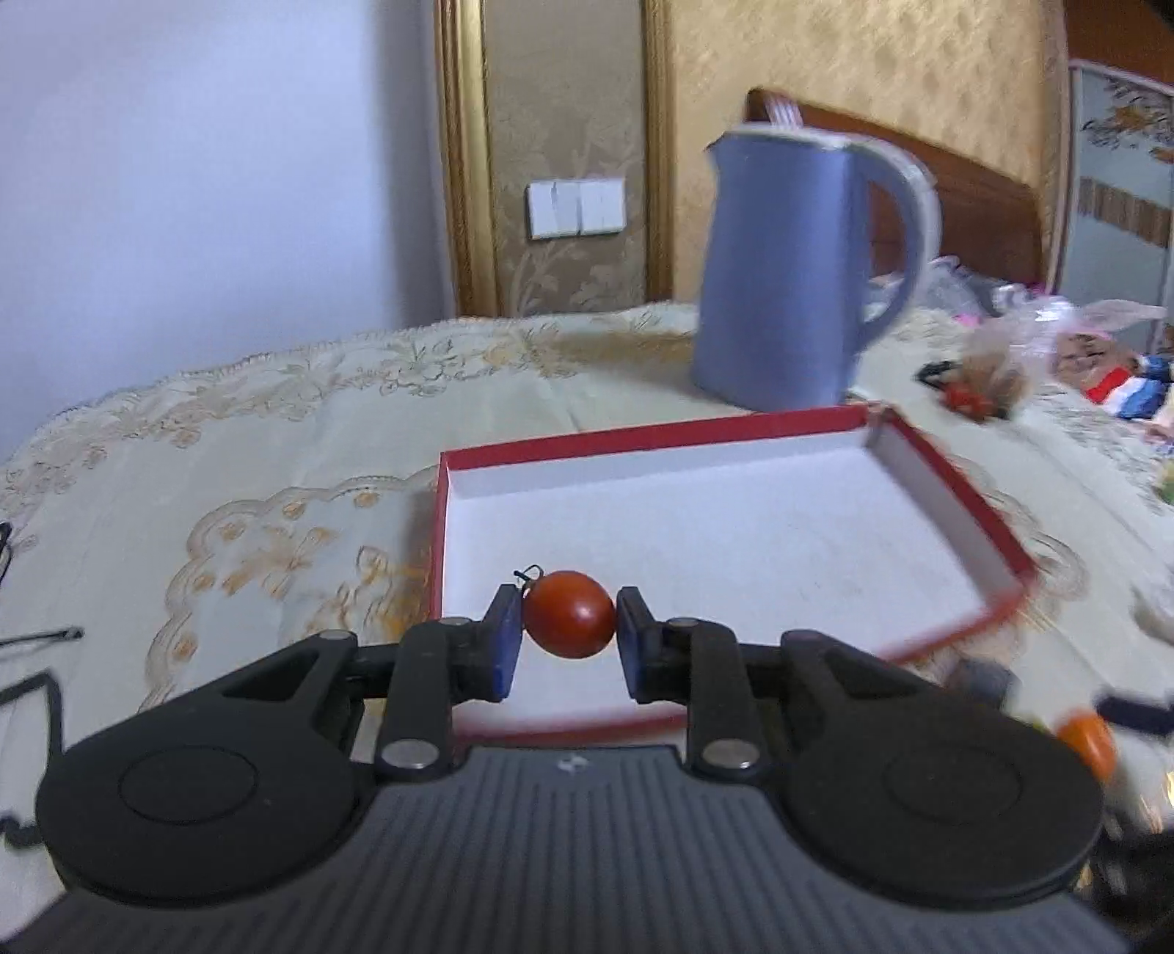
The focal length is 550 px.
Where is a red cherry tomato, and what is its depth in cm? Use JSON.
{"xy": [569, 613], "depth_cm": 13.2}
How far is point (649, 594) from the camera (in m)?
0.27
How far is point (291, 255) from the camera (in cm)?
75.5
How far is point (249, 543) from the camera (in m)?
0.30
